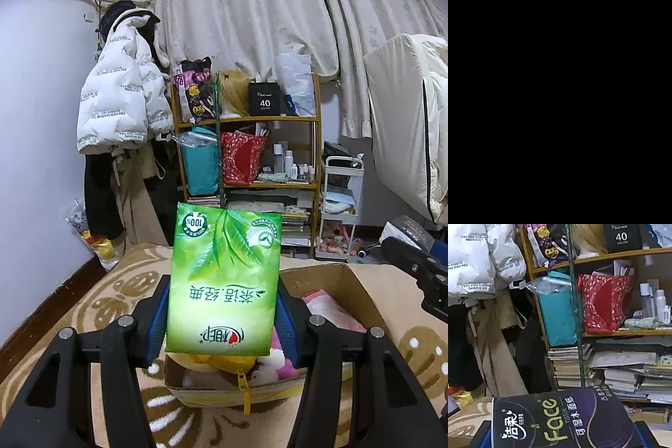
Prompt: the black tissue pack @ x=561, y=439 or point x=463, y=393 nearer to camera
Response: Between the black tissue pack @ x=561, y=439 and point x=463, y=393, the lens is nearest to the black tissue pack @ x=561, y=439.

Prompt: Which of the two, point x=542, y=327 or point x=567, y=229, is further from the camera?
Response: Comparing how far point x=542, y=327 and point x=567, y=229 are from the camera, the farther is point x=542, y=327.

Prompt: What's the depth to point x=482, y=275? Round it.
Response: Measured from the camera, point x=482, y=275 is 85 cm away.

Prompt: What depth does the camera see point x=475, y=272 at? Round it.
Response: The picture puts point x=475, y=272 at a depth of 83 cm.

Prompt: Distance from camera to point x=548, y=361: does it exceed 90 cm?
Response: Yes

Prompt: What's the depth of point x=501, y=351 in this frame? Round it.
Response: As far as I can tell, point x=501, y=351 is 115 cm from the camera.

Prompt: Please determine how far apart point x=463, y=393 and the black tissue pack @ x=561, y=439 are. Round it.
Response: The distance from point x=463, y=393 to the black tissue pack @ x=561, y=439 is 121 cm.

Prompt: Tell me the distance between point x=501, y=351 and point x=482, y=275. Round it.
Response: distance from point x=501, y=351 to point x=482, y=275 is roughly 43 cm

